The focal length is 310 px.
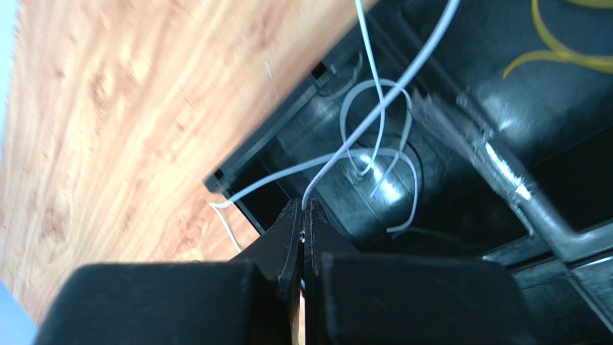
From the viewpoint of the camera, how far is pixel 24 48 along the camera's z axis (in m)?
0.379

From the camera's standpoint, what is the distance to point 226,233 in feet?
1.048

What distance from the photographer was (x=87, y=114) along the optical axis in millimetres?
365

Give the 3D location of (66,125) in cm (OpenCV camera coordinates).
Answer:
(-30.5, -5.9, 39.4)

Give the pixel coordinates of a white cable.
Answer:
(368, 123)

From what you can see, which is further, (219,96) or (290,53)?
(219,96)

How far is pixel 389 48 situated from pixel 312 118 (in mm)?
116

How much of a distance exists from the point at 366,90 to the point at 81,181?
41.8 cm

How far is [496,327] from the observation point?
0.096 ft

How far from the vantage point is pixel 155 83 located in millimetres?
298

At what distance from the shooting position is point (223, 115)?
0.272m

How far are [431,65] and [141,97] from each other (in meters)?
0.295

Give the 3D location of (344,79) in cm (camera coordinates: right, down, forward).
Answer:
(2.8, -6.2, 20.9)

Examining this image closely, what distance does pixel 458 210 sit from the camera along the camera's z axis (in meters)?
0.191

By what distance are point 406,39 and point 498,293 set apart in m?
0.103

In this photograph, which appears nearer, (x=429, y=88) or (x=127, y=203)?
(x=429, y=88)

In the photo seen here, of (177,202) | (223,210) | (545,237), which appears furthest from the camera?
(177,202)

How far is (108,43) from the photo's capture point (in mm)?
310
